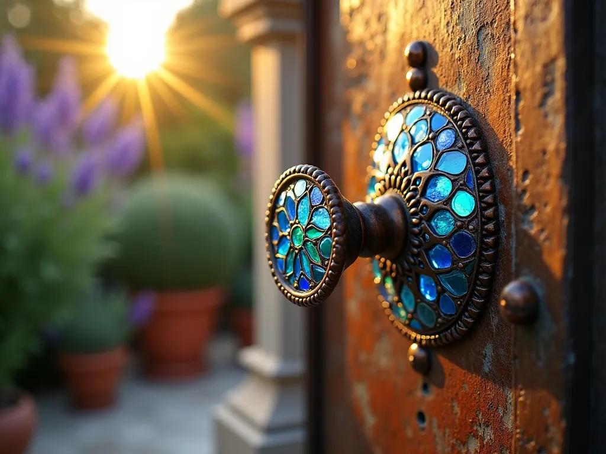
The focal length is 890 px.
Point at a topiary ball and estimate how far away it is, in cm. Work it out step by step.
Position in the image: (177, 234)
Opposite edges: (117, 240), (241, 228)
Span in pixels = sqrt((241 - 117)^2 + (240 - 228)^2) = 125 px
Physical span ≈ 38.4 cm
Depth = focal length * physical span / span in pixels = 890 * 38.4 / 125 = 273.4 cm
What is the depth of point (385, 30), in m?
1.37
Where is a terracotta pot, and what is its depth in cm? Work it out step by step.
Position in the image: (180, 332)
Opposite edges: (155, 377), (203, 290)
Span in pixels = sqrt((203 - 155)^2 + (377 - 290)^2) = 99 px
Physical span ≈ 30.0 cm
Depth = focal length * physical span / span in pixels = 890 * 30.0 / 99 = 269.7 cm
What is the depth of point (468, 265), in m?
1.27
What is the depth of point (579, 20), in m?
1.20
